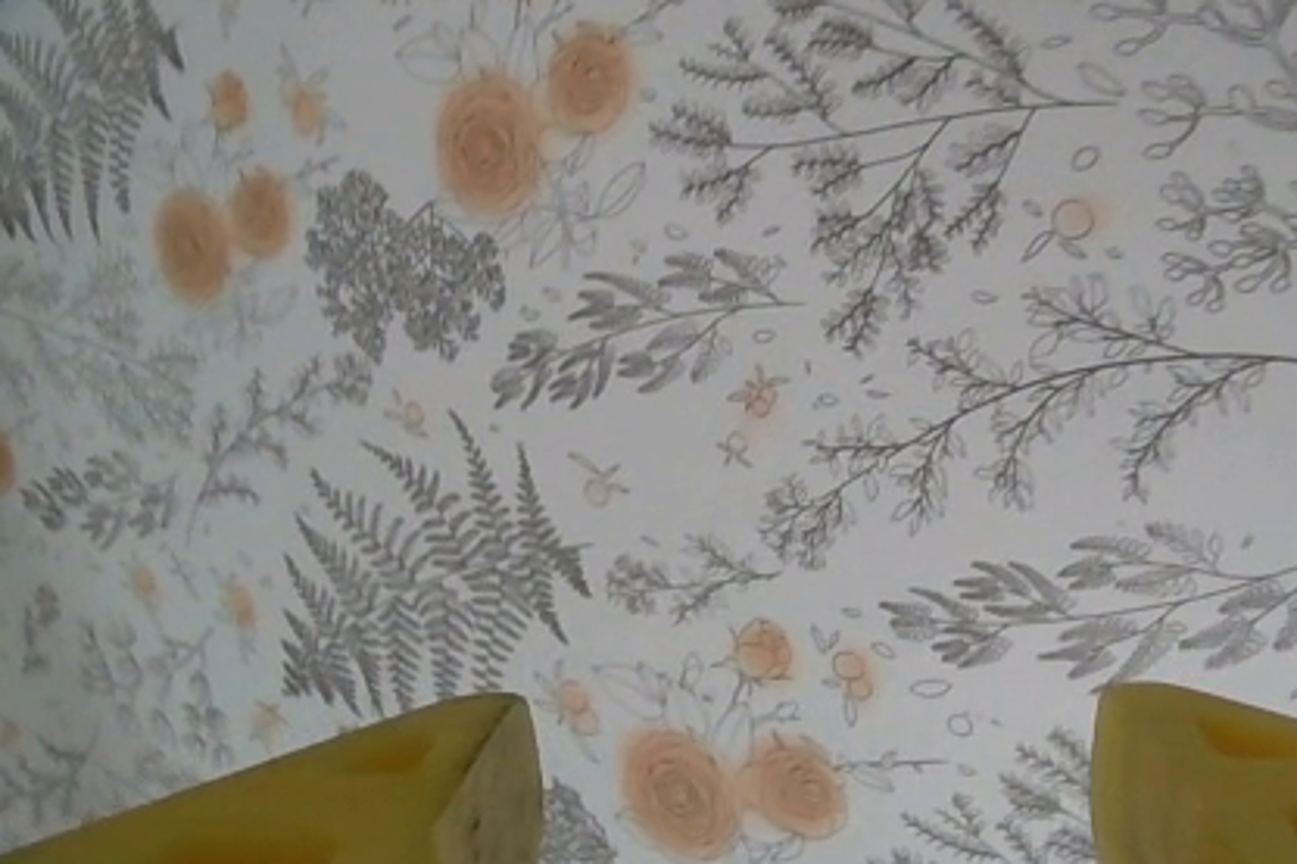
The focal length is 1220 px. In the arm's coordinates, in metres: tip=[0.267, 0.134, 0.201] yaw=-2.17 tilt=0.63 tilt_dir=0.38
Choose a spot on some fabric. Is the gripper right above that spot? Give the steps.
Fabric: at (796, 157)
Where the gripper would land: (1268, 362)
Gap right in the picture ≈ -0.111 m
Gap up in the picture ≈ 0.044 m
Picture right, in the arm's axes = (cos(yaw), sin(yaw)) = (cos(-2.17), sin(-2.17)) = (-0.564, -0.826)
Picture up, in the arm's axes = (-sin(yaw), cos(yaw)) = (0.826, -0.564)
Move = gap right * picture right + gap up * picture up = -0.111 * (-0.564, -0.826) + 0.044 * (0.826, -0.564) = (0.099, 0.067) m
New position = tip + move = (0.267, 0.134) + (0.099, 0.067) = (0.366, 0.201) m
Distance to move = sqrt(0.099^2 + 0.067^2) = 0.120 m
Lined up (within 0.02 m)? 0.120 >= 0.02, so no
